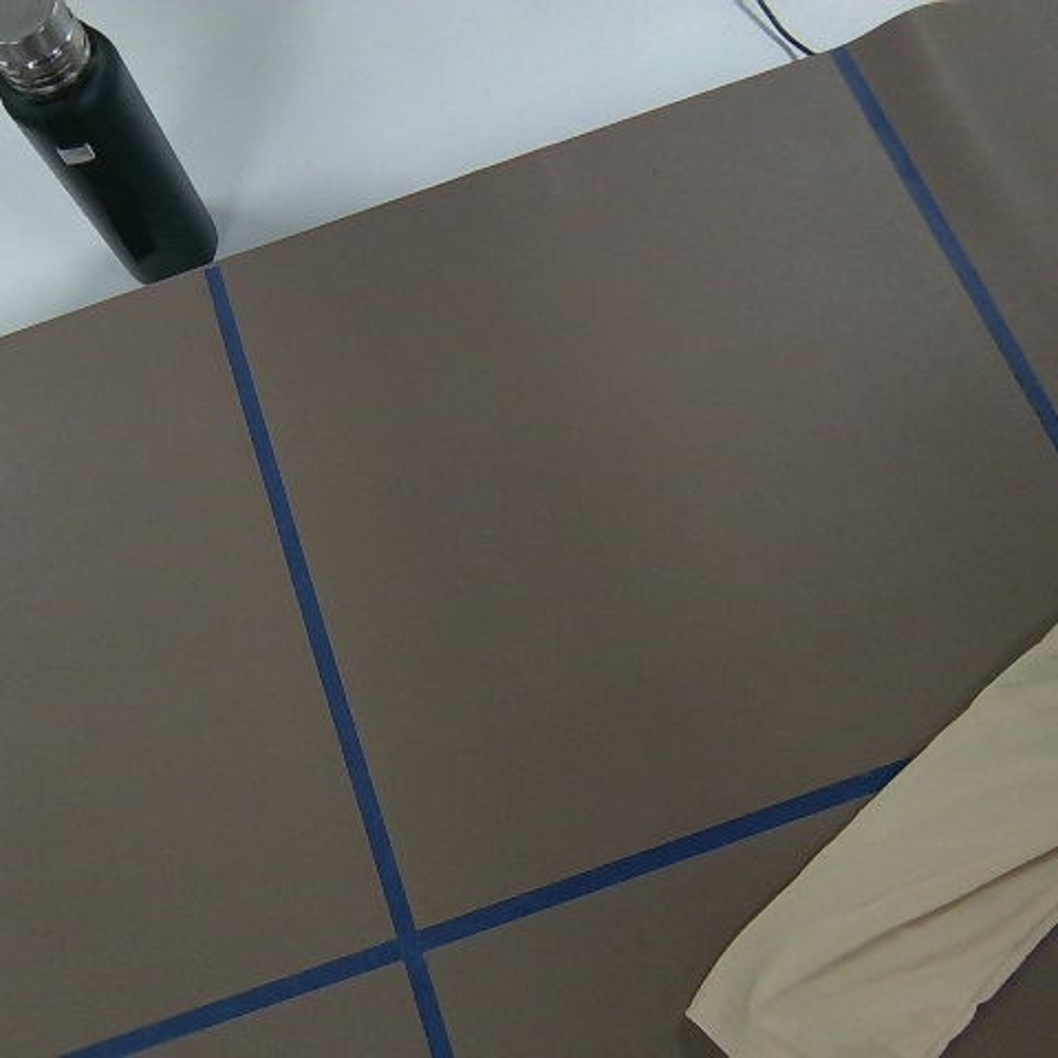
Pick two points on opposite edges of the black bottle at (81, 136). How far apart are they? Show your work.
True size: about 6.8 cm
Edge pixels: (42, 158), (144, 101)
Size in the image = sqrt((144 - 42)^2 + (158 - 101)^2) = 117 px
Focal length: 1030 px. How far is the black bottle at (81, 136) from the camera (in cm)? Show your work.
Distance from the camera = focal length * true size / size in the image = 1030 * 6.8 / 117 = 59.9 cm
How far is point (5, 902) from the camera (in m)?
0.516
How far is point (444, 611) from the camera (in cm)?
53.9
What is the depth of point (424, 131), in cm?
74.7
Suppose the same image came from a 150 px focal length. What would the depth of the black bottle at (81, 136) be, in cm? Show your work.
Distance from the camera = focal length * true size / size in the image = 150 * 6.8 / 117 = 8.7 cm
